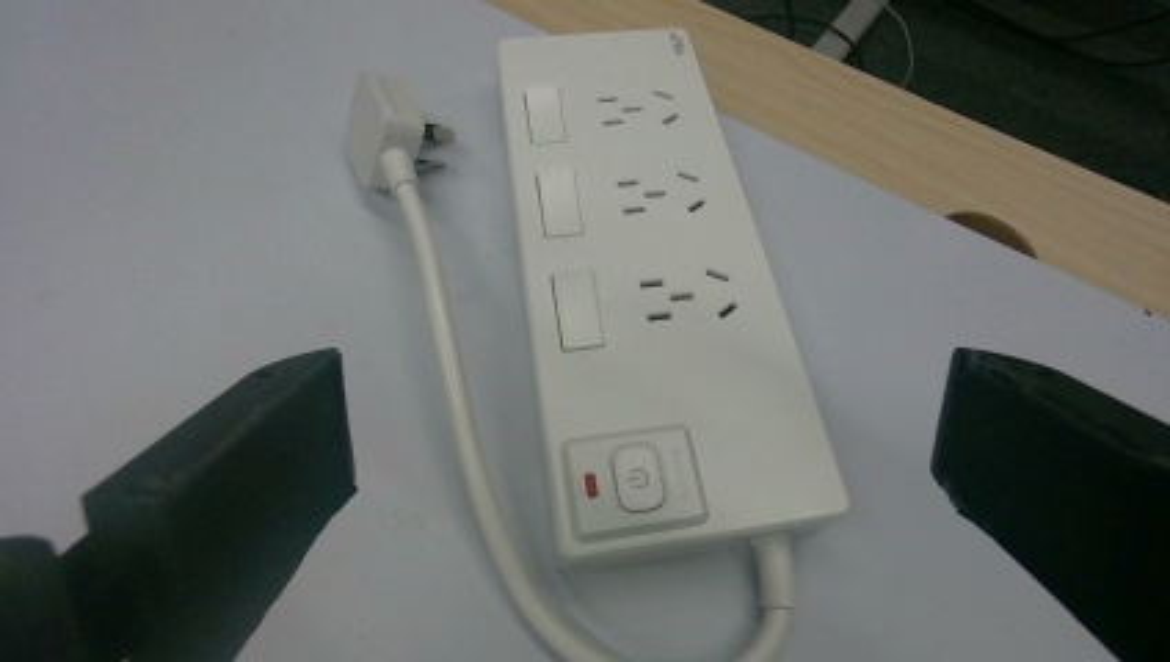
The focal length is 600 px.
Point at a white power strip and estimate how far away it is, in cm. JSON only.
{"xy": [660, 291], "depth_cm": 20.0}
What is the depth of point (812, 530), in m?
0.18
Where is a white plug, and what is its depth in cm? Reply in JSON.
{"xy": [384, 131], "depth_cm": 21.6}
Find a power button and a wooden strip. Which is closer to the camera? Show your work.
Power button: pixel (638, 481), depth ~ 16.8 cm
Wooden strip: pixel (898, 125), depth ~ 30.6 cm
Comparison: 16.8 < 30.6
Closer: power button
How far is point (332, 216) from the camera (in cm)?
23.9
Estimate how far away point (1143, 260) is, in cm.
27.2
